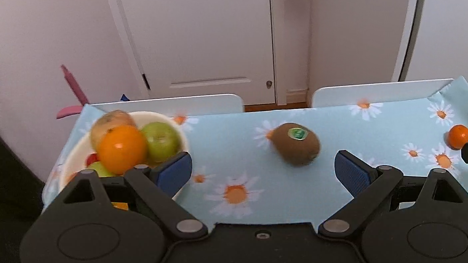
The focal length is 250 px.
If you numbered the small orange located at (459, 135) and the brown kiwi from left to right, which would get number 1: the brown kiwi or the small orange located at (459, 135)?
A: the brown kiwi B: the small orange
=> A
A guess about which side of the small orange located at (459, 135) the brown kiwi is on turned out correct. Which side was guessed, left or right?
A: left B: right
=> A
